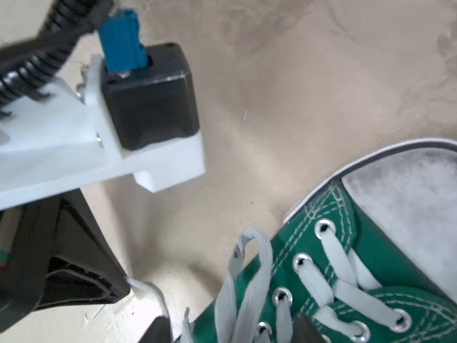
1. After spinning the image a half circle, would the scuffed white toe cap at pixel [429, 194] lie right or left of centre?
left
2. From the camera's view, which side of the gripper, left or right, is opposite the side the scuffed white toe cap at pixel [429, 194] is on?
left
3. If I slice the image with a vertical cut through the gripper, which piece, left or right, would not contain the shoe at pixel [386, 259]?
left
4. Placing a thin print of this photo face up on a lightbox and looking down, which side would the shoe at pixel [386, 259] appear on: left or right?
right
